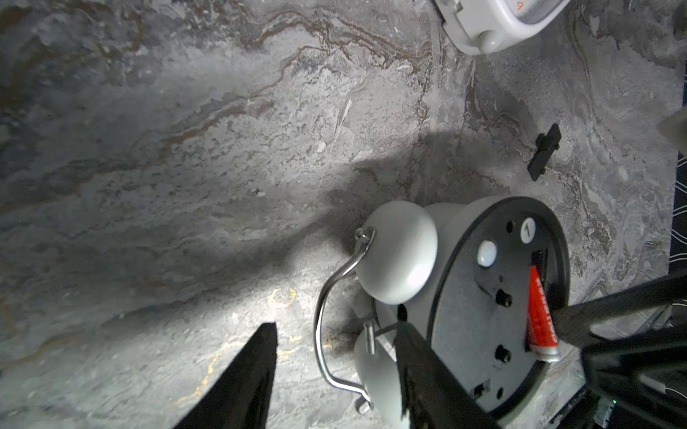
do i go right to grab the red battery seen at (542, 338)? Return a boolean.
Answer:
True
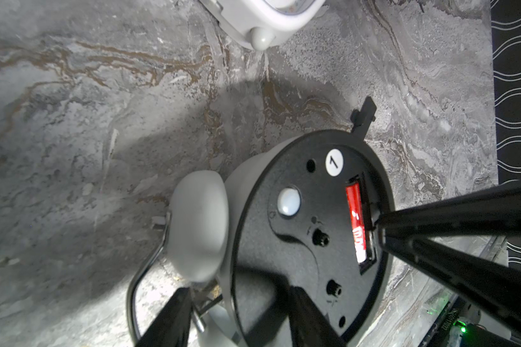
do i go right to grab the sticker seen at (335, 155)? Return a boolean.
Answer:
True
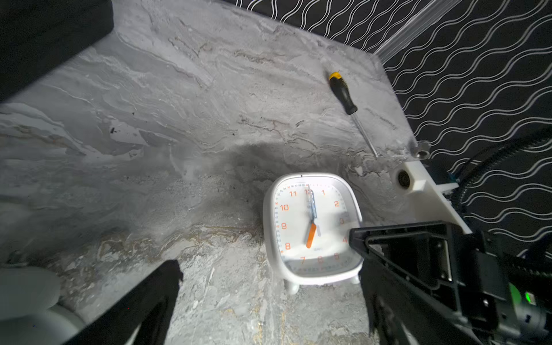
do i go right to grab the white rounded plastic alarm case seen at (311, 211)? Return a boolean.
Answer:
True
